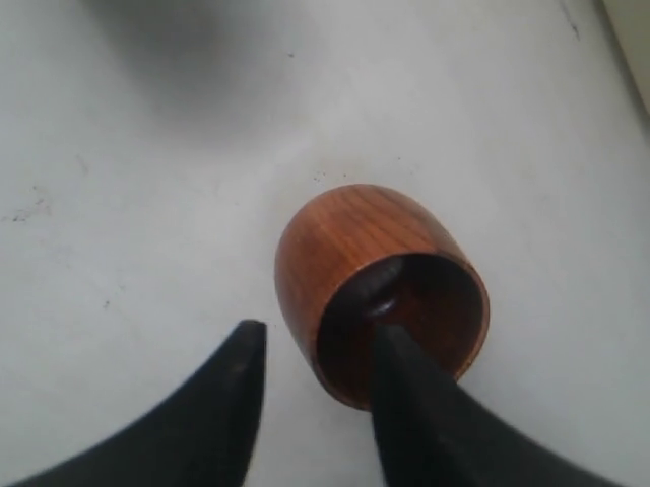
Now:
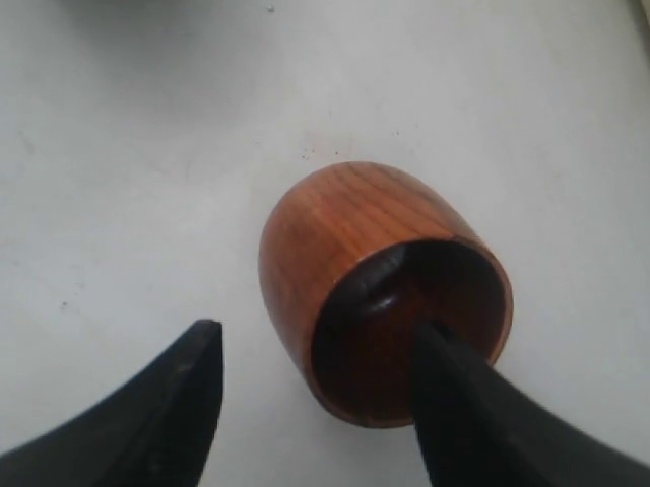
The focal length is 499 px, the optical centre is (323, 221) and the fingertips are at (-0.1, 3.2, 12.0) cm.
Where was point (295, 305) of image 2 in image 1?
[304, 305]
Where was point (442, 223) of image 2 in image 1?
[429, 240]
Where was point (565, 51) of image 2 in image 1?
[549, 81]
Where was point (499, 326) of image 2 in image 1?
[478, 328]
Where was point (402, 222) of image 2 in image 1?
[395, 238]
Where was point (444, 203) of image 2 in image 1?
[433, 221]
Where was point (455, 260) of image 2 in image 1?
[441, 270]
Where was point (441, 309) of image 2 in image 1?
[431, 313]
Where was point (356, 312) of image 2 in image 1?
[359, 313]
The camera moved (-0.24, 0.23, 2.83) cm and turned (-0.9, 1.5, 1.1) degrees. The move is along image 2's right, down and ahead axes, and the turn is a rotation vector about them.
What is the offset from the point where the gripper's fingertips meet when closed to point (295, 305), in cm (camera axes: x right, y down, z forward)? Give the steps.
In image 1: (304, 305)
Lens distortion: small
With the camera's turn undone = (304, 305) rotated by (0.9, -1.5, -1.1) degrees = (293, 298)
Shift in y = 298 - 305 = -7 px, too small to triangulate
Depth ≈ 14.7 cm
Right of the camera = (x - centre x) × depth / focal length = (295 - 323) × 14.7 / 499 = -0.8 cm
Down from the camera = (y - centre y) × depth / focal length = (305 - 221) × 14.7 / 499 = 2.5 cm
Offset = (right, down, depth) - fingertips = (-0.8, 2.5, 14.7) - (-0.1, 3.2, 12.0) = (-0.7, -0.7, 2.7) cm
If I closed now, would that point be between the fingertips? no
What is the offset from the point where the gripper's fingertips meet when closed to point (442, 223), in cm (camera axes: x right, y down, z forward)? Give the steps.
In image 1: (429, 240)
Lens distortion: small
With the camera's turn undone = (429, 240) rotated by (0.9, -1.5, -1.1) degrees = (416, 230)
Shift in x = 416 - 442 = -26 px
Pixels from centre = 416 - 323 = 93 px
Depth = (focal length × move right - pixels from centre × move ahead) / shift = (499 × (-0.24) - 93 × 2.83) / (-26) = (-119.76 - 263.19) / (-26) = -382.95 / (-26) = 14.7 cm
Right of the camera = (x - centre x) × depth / focal length = (442 - 323) × 14.7 / 499 = 3.5 cm
Down from the camera = (y - centre y) × depth / focal length = (223 - 221) × 14.7 / 499 = 0.1 cm
Offset = (right, down, depth) - fingertips = (3.5, 0.1, 14.7) - (-0.1, 3.2, 12.0) = (3.6, -3.1, 2.7) cm
If I closed now, would that point be between the fingertips? no
